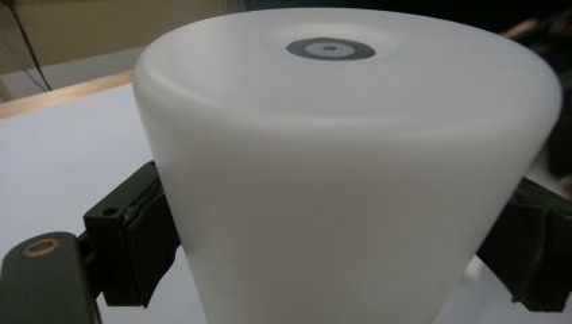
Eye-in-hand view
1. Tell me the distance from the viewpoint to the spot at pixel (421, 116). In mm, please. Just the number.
43
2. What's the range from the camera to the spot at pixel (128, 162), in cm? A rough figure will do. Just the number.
26
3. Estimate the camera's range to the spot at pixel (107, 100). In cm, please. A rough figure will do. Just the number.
34
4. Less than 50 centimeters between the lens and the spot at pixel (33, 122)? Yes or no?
yes
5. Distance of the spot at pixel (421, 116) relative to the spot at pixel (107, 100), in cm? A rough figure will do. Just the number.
38
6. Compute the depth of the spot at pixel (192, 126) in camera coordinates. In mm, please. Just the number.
46
